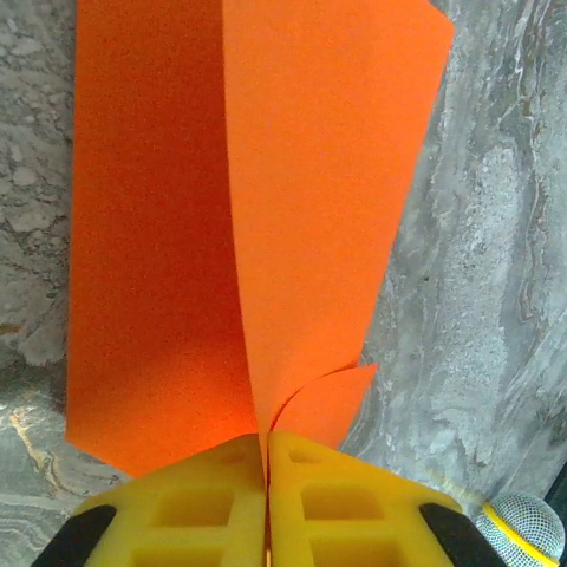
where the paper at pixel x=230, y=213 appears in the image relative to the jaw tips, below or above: above
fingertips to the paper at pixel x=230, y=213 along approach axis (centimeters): 2.5
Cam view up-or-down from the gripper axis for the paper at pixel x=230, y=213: up
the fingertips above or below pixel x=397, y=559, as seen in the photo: above
